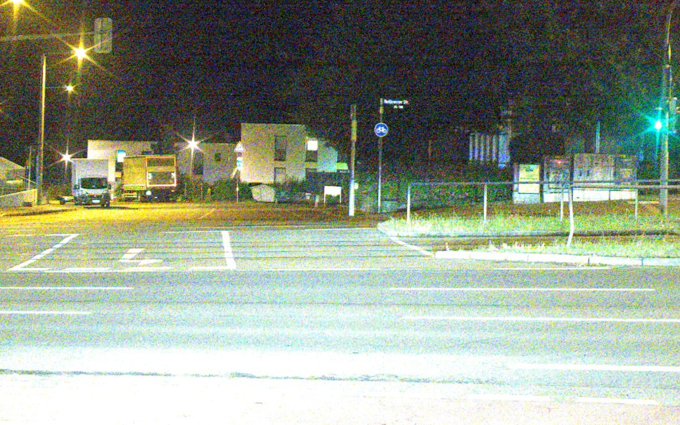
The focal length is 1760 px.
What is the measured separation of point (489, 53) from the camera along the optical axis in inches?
2314

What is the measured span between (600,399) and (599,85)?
4019 cm

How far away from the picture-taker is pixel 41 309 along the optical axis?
17.8m

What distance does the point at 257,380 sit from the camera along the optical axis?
41.0ft

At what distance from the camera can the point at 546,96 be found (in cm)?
5153

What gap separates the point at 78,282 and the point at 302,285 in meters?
2.89

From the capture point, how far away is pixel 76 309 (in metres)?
17.8

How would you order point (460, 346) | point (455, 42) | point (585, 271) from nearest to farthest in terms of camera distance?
point (460, 346)
point (585, 271)
point (455, 42)

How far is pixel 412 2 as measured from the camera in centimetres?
5849

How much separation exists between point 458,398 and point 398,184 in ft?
155

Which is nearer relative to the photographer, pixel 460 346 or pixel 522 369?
pixel 522 369

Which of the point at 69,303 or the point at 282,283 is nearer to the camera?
the point at 69,303

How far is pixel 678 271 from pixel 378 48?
123 feet

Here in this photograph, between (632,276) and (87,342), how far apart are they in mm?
9180

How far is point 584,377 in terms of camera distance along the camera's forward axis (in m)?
13.0

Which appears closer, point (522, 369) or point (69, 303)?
point (522, 369)

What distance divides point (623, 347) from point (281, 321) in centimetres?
344

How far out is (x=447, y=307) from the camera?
60.6 feet

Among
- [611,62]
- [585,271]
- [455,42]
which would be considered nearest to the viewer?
[585,271]

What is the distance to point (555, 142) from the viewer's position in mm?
61296

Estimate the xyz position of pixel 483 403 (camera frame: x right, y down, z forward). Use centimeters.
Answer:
(93, 123, 1149)

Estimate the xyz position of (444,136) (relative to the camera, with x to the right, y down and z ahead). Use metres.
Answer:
(3.58, -2.56, 60.11)

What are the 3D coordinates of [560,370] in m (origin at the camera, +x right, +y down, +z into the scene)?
(1.67, 1.19, 13.37)
